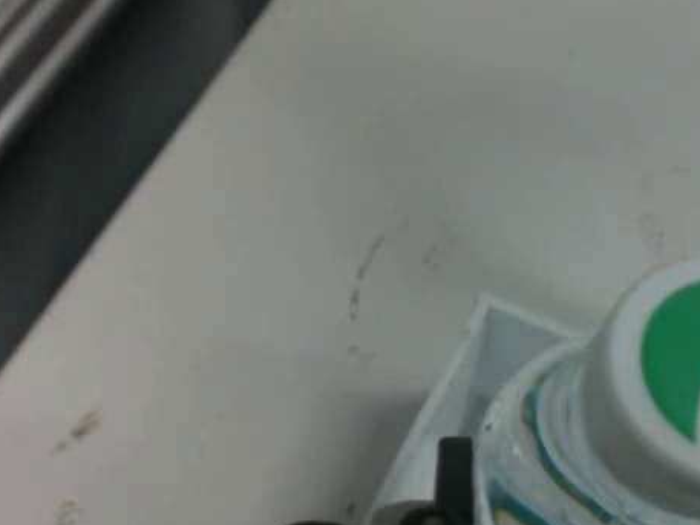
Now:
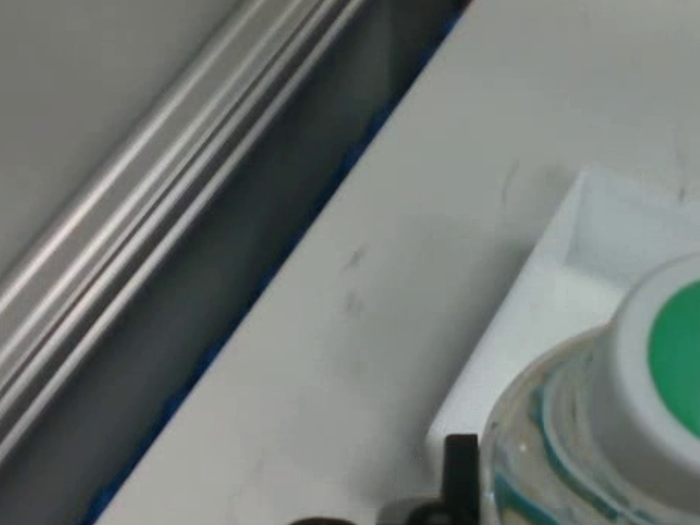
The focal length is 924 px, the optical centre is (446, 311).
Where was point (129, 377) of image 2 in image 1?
out of view
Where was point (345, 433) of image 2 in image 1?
out of view
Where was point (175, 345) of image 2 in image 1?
out of view
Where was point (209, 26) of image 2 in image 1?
out of view
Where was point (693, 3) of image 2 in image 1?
[660, 11]
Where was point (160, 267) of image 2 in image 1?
out of view
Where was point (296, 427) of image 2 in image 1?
out of view
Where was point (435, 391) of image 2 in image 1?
out of view
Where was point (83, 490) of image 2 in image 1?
out of view
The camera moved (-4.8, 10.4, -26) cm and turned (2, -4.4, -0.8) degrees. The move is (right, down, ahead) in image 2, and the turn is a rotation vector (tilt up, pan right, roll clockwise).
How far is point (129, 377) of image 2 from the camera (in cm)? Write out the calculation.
In image 1: out of view, so can't triangulate
Depth by eye ≈ 69.0 cm
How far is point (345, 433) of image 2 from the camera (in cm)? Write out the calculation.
In image 1: out of view, so can't triangulate
Depth by eye ≈ 53.9 cm
